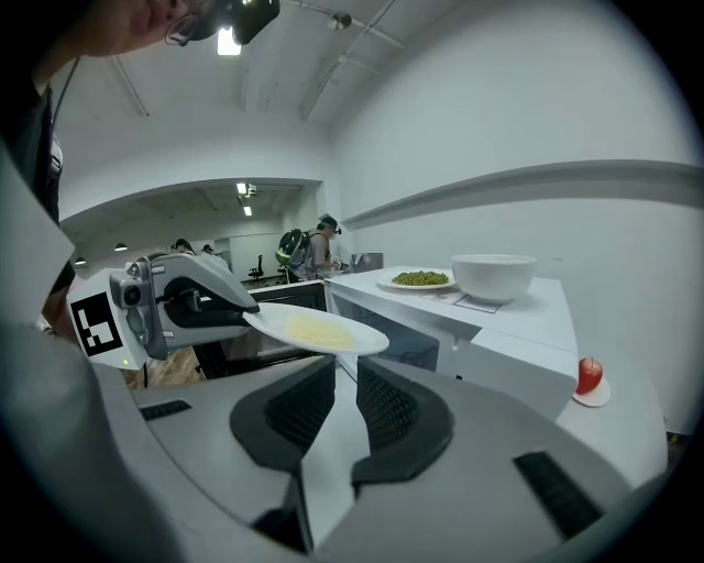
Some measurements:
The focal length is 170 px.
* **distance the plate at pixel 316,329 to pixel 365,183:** 2.00 metres
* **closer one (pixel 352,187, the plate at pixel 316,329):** the plate at pixel 316,329
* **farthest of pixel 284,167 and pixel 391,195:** pixel 284,167
